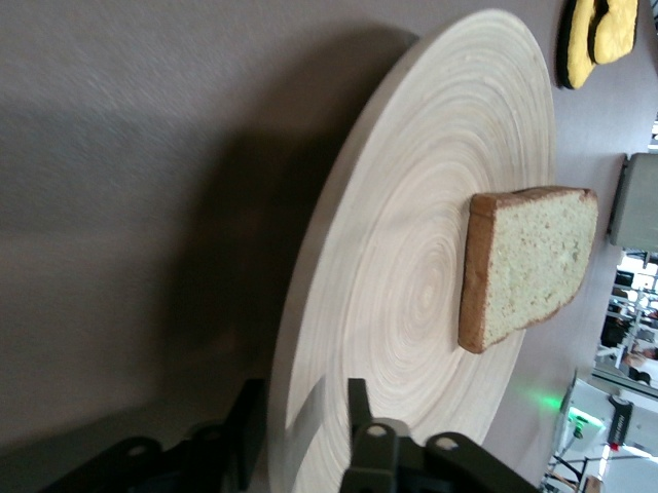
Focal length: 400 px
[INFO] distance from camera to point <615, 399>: 109 centimetres.
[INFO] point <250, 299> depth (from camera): 16 centimetres.
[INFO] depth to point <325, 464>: 17 centimetres.
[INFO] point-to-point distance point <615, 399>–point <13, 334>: 137 centimetres.
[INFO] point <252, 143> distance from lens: 14 centimetres.
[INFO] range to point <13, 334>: 10 centimetres.
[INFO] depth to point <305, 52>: 15 centimetres.
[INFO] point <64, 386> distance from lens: 11 centimetres.
